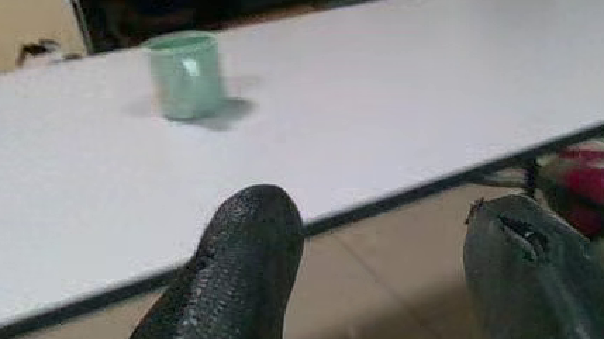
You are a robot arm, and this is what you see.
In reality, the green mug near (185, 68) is 0.073 meters wide.
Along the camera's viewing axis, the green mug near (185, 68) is 0.585 meters out.
